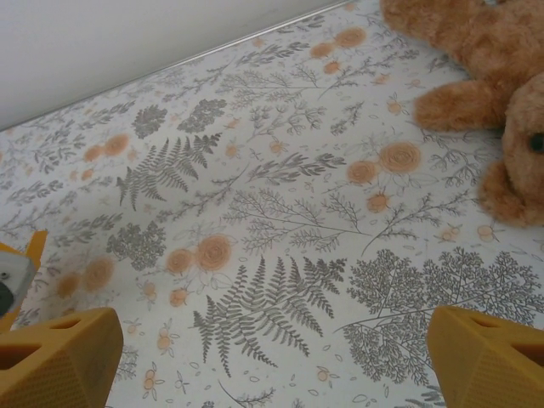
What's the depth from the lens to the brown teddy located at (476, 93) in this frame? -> ~303 millimetres
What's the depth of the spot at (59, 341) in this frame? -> ~72 millimetres
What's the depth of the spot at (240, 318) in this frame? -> ~313 millimetres
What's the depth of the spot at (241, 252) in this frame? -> ~344 millimetres
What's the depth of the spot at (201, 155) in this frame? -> ~426 millimetres
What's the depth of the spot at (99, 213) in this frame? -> ~433 millimetres
